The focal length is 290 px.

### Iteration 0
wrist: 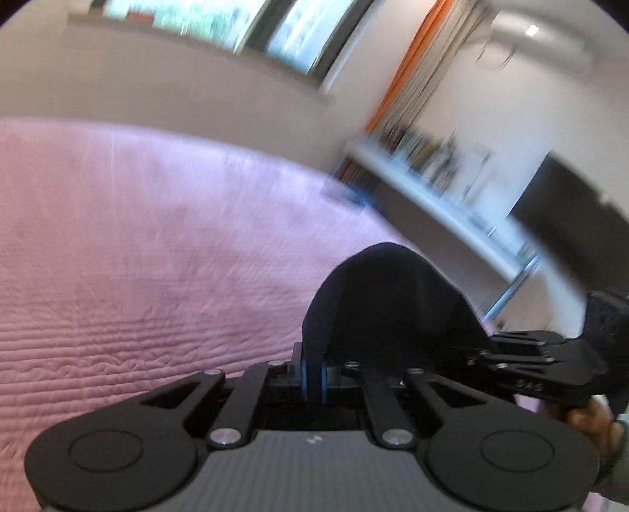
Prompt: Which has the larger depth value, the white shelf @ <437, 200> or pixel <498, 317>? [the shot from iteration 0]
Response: Pixel <498, 317>.


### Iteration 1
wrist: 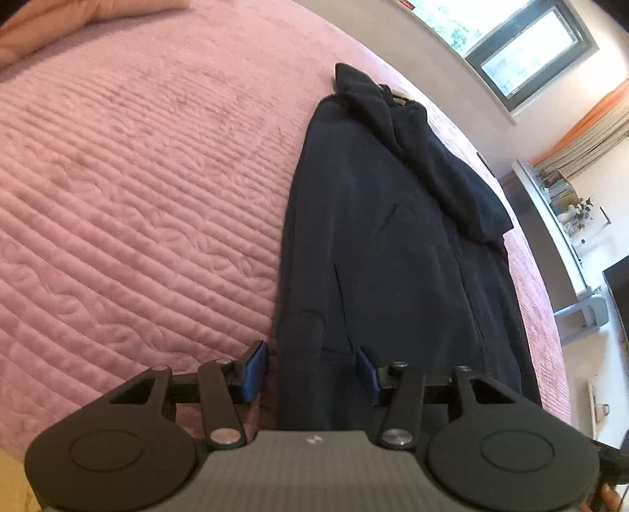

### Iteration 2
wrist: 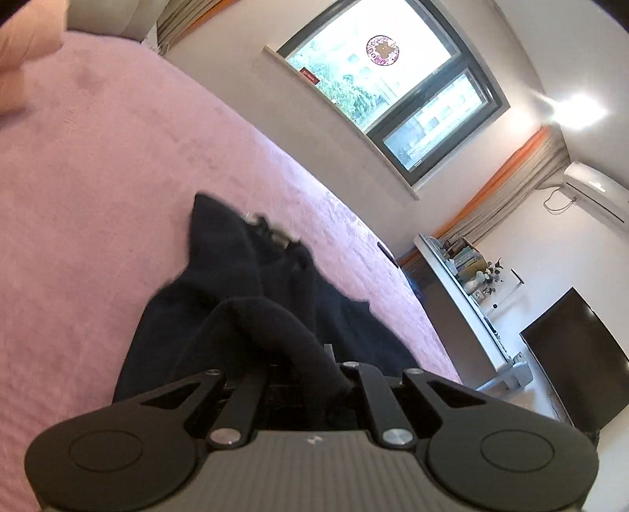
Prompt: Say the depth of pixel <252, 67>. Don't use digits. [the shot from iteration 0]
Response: One hundred twenty-six centimetres.

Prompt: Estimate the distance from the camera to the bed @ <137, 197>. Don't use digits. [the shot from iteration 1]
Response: Sixteen centimetres.

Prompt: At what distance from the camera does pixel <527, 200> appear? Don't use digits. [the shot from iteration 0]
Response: One hundred thirty-seven centimetres.

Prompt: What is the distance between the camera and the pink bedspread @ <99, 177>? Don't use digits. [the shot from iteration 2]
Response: Twenty-eight centimetres.

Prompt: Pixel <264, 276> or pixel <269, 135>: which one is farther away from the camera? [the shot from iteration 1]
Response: Pixel <269, 135>.

